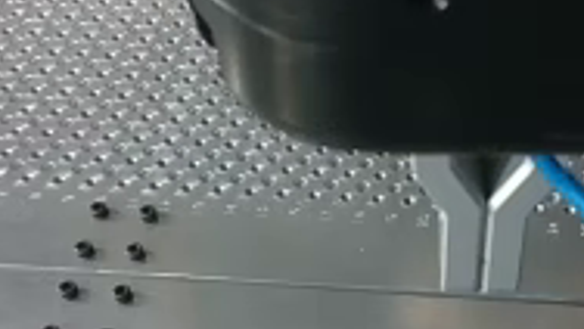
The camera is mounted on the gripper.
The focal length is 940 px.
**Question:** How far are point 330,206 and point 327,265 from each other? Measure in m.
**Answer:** 0.05 metres.

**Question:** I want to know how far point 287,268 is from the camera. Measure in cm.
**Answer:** 55 centimetres.

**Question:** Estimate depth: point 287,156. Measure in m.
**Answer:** 0.62 metres.

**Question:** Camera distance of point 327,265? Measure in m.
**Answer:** 0.55 metres.

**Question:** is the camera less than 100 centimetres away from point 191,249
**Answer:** Yes.

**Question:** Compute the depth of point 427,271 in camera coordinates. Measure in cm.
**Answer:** 54 centimetres.

